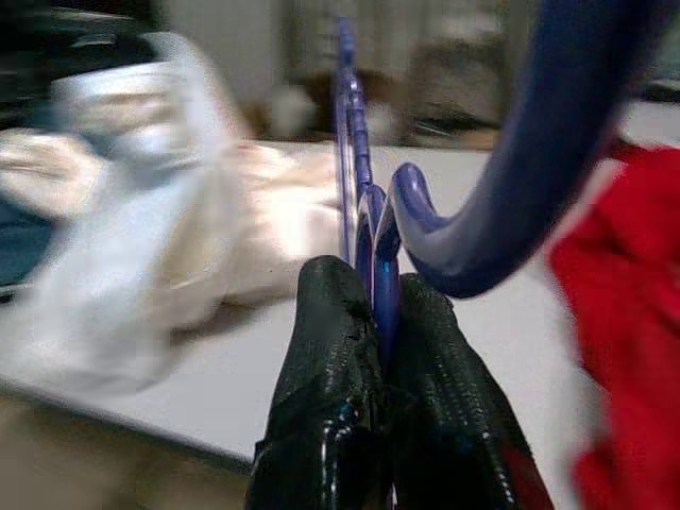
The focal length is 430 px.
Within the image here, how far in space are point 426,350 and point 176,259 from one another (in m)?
0.245

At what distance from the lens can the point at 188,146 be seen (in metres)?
0.284

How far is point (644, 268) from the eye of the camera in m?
0.321

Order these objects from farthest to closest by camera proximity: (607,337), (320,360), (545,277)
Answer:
(545,277), (607,337), (320,360)

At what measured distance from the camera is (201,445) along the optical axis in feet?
0.830

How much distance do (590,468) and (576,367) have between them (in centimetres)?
8.7

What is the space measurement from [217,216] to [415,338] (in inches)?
9.83

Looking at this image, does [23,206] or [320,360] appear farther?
[23,206]

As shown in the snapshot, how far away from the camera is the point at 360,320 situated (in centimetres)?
7.0

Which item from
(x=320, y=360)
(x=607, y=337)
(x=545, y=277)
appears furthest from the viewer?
(x=545, y=277)

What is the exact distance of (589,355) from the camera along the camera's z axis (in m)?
0.280

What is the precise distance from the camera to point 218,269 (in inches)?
11.59

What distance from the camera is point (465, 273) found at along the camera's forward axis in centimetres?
5.4

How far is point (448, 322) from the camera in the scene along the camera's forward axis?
7.1 cm

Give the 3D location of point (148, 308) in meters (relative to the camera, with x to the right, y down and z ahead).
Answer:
(-0.119, 0.036, 0.271)

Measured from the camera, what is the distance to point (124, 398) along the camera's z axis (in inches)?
11.10

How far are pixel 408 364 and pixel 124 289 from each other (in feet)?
0.796

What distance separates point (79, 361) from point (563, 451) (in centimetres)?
30.6

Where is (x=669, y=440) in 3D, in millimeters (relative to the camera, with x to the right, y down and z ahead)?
(162, 92, 208)

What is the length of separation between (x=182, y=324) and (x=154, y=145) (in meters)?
0.124

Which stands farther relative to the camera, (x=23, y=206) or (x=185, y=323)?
(x=23, y=206)

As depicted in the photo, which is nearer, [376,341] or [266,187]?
[376,341]

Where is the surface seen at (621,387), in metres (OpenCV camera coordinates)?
(0.156, 0.075, 0.233)
